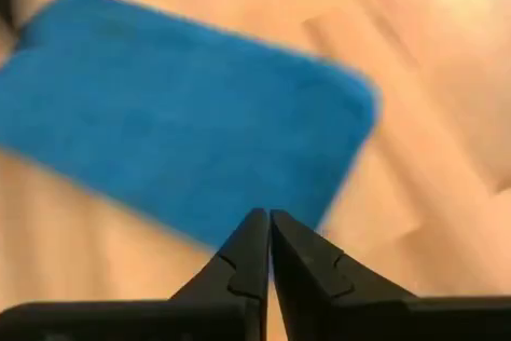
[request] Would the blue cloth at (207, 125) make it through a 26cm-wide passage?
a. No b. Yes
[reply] b
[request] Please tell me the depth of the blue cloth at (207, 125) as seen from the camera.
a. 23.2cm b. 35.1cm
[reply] a
